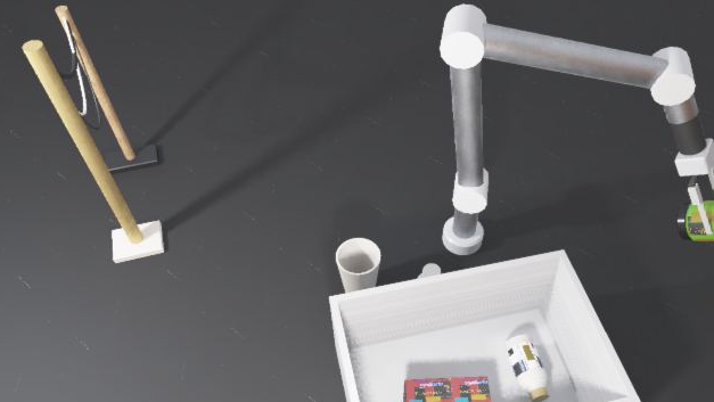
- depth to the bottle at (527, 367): 94.4 cm
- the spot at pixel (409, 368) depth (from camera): 100.2 cm
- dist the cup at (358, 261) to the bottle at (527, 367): 34.5 cm
